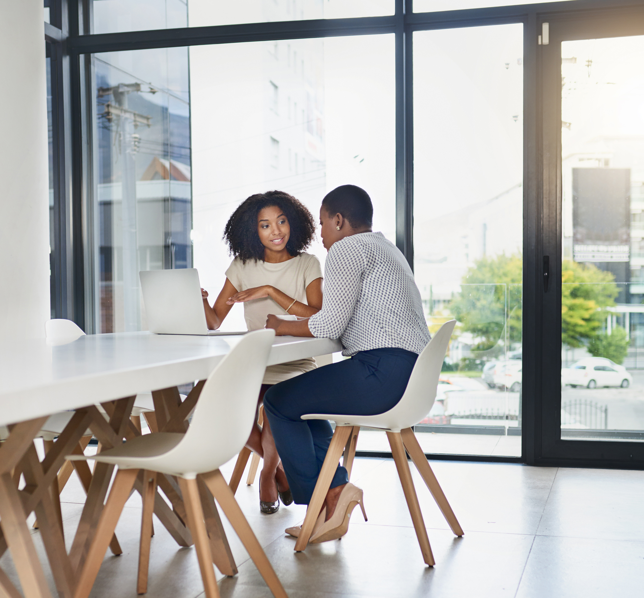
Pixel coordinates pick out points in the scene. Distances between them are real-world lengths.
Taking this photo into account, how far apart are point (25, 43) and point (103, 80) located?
0.54 metres

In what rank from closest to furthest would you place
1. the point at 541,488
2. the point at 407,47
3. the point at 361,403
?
the point at 361,403 → the point at 541,488 → the point at 407,47

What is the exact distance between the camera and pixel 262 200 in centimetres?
335

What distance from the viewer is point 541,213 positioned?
3656 millimetres

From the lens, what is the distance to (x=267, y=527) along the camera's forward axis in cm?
264

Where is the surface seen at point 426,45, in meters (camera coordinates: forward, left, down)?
(3.79, -0.57, -1.39)

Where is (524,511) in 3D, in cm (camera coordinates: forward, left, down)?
(282, -83, 87)

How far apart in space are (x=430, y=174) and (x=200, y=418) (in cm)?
265

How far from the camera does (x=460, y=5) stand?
3.75 m

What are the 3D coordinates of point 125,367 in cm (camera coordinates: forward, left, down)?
(139, 40, 14)

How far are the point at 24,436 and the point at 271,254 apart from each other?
6.23ft

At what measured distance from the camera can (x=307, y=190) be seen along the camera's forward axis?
12.9 ft

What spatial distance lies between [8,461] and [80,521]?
606 mm

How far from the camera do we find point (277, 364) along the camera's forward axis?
8.61ft

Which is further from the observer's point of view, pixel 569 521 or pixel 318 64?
pixel 318 64

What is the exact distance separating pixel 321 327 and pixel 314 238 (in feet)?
4.23

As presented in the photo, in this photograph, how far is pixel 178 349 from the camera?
6.07ft

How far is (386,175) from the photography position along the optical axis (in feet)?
12.6

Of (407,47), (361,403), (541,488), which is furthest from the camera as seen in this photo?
(407,47)

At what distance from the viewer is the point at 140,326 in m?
4.18

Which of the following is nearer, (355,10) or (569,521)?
(569,521)

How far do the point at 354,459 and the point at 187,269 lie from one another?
76.3 inches
